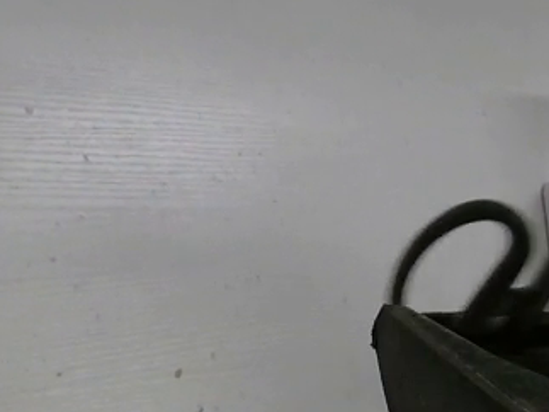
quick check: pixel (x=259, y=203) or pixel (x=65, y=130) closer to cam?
Pixel (x=65, y=130).
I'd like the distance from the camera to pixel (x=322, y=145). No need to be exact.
Roughly 46 cm.
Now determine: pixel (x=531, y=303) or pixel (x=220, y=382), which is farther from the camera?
Pixel (x=220, y=382).
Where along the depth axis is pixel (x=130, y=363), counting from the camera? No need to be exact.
Roughly 37 cm.
